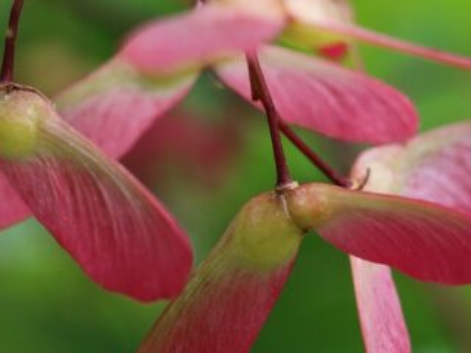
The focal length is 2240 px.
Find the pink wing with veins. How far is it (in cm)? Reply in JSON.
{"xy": [328, 97], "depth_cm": 17.1}
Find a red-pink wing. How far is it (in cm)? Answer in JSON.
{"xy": [209, 328], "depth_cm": 16.2}
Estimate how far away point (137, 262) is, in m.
0.152
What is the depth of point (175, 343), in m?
0.162
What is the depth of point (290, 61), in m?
0.172
